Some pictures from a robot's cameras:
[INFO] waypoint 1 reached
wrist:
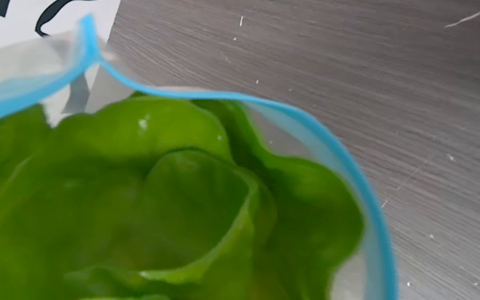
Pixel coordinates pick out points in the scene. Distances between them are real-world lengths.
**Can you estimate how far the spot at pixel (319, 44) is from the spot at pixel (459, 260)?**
Best guess: 17.4 centimetres.

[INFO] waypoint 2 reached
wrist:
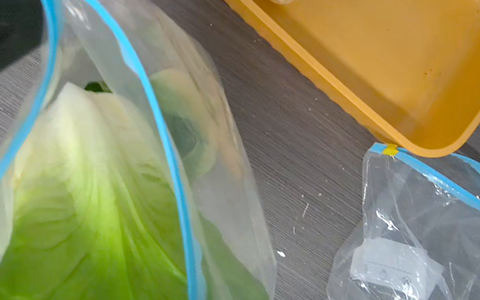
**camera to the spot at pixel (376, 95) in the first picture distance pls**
I'd say 27.2 centimetres.

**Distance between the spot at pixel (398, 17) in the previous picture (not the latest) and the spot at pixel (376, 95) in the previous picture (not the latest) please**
5.5 centimetres

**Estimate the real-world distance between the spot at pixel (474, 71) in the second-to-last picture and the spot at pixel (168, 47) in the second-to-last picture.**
The distance is about 30.3 centimetres.

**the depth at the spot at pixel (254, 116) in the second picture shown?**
It's about 41.4 centimetres away.

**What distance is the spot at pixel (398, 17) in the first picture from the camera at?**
Roughly 26.7 centimetres.

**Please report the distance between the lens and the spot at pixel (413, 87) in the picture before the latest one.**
Somewhere near 25.9 centimetres.

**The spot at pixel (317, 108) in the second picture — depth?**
About 43.1 centimetres.

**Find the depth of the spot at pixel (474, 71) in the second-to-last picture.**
Close to 24.1 centimetres.

